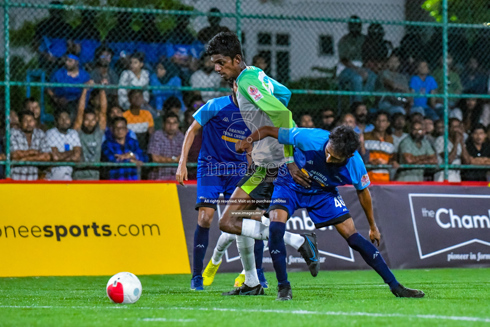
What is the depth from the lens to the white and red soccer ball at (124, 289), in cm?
962.5
